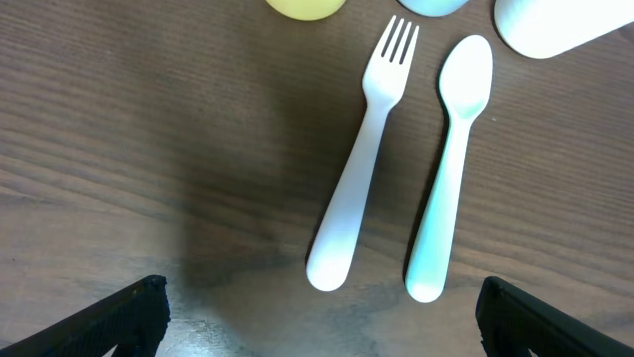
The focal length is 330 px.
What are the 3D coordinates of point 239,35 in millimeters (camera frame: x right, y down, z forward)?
(-45, -82, 187)

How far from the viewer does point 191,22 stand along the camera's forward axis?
0.18m

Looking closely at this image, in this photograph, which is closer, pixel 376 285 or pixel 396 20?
pixel 376 285

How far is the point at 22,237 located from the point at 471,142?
0.25 meters

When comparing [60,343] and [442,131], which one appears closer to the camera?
[60,343]

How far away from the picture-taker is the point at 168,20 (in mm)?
182

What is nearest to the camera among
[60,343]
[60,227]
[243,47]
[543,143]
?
[60,343]

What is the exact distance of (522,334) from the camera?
0.229 ft

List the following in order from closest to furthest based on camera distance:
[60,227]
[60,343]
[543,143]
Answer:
[60,343] < [60,227] < [543,143]

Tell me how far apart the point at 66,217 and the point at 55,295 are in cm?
3.7

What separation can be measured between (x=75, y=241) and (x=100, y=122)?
0.201 feet

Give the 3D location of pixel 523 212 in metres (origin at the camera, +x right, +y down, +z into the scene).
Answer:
(0.127, 0.021, 0.198)

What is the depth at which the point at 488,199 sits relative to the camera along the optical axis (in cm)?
19.5

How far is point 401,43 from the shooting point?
197 mm

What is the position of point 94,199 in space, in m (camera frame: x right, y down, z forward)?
(-0.112, 0.011, 0.162)

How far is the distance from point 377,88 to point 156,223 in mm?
141

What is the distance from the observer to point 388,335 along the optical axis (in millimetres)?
174

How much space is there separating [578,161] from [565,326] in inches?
7.65

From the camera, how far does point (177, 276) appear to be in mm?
163

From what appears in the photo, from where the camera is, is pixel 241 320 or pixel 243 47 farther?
pixel 243 47

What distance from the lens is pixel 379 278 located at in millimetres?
178

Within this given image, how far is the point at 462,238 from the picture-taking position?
0.19m

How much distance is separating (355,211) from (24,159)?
6.64 inches
